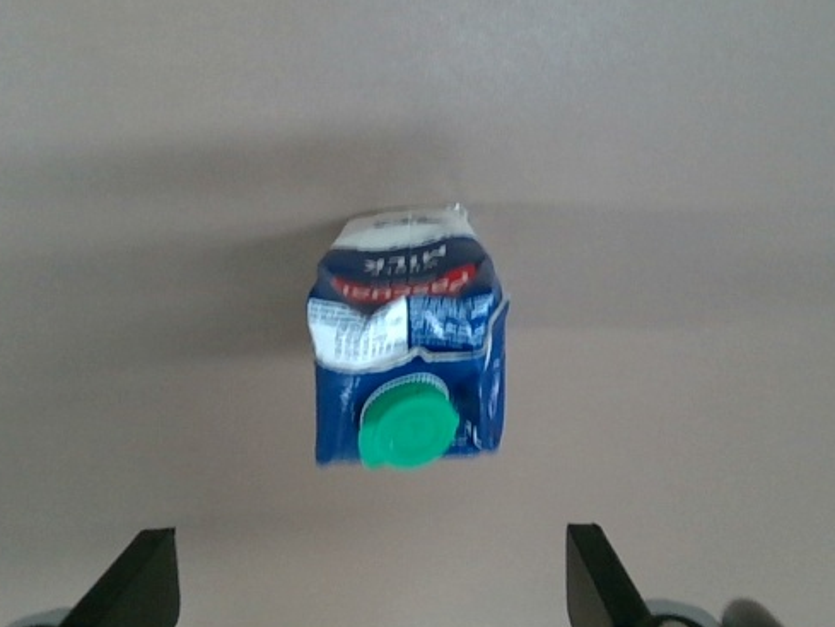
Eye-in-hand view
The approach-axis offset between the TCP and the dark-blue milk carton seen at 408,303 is 6 centimetres.
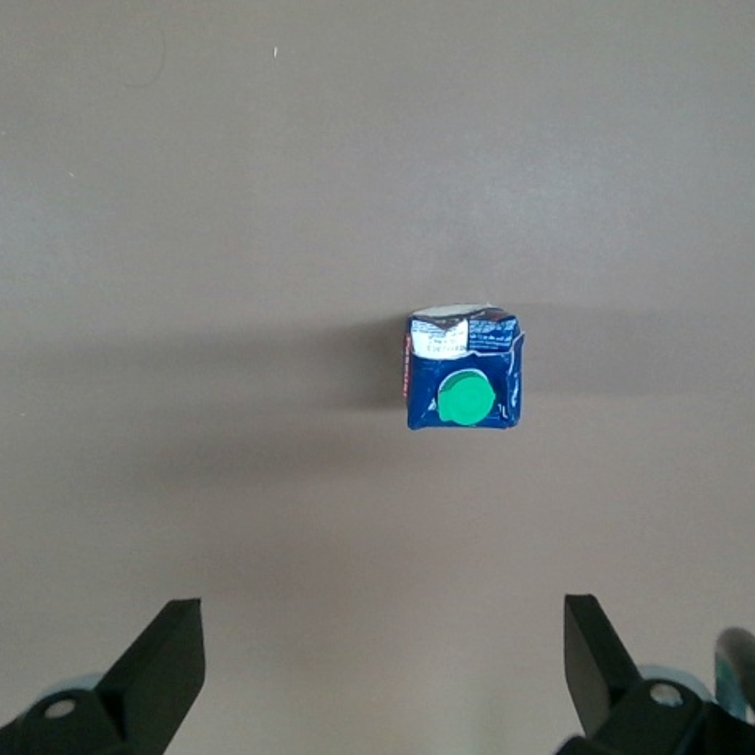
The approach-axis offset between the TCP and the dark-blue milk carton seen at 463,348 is 20 centimetres.
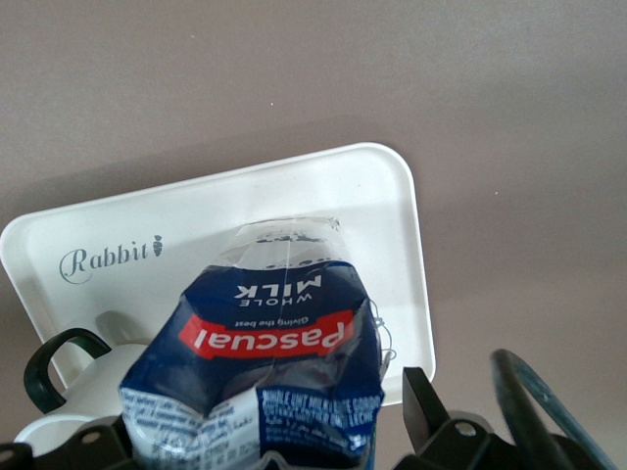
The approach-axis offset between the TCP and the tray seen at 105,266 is 13 centimetres.
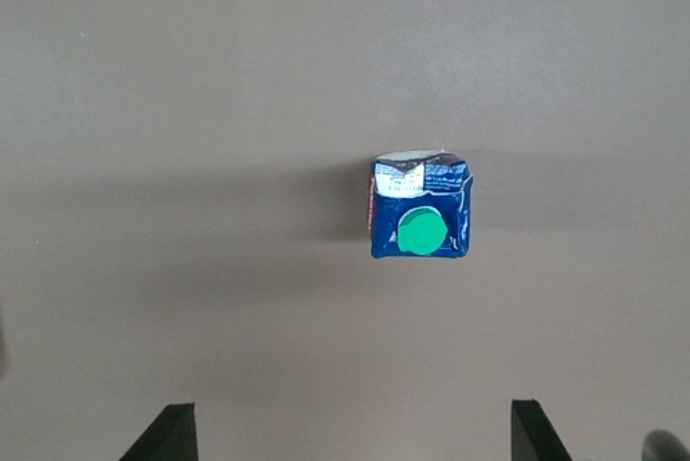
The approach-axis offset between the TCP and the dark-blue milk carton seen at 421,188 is 21 centimetres.
